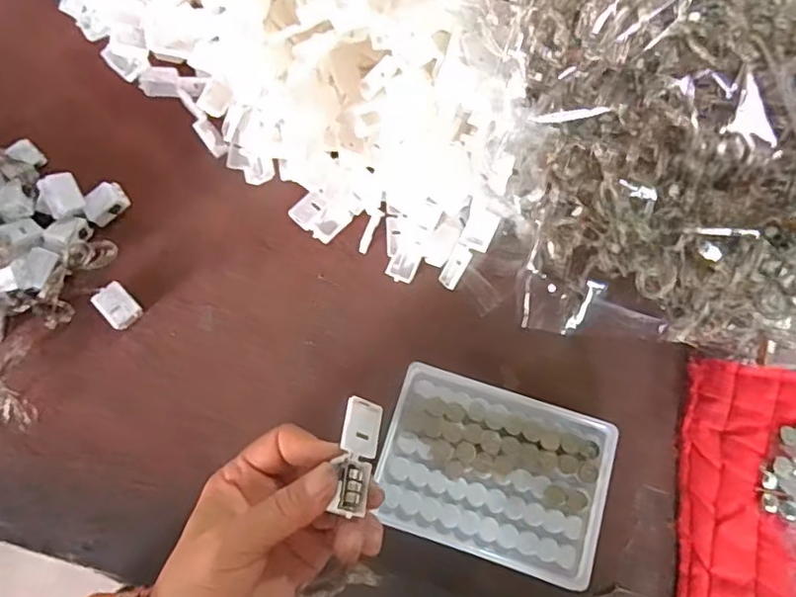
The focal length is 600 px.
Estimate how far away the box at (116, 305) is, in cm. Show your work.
Edge pixels: (101, 287), (132, 324)
True size: about 3.1 cm
Size in pixels = sqrt((132 - 101)^2 + (324 - 287)^2) = 48 px
Distance = focal length * true size / size in pixels = 600 * 3.1 / 48 = 38.8 cm
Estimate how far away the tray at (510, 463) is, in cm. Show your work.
Edge pixels: (383, 440), (604, 511)
True size: about 13.8 cm
Size in pixels = sqrt((604 - 383)^2 + (511 - 440)^2) = 232 px
Distance = focal length * true size / size in pixels = 600 * 13.8 / 232 = 35.7 cm
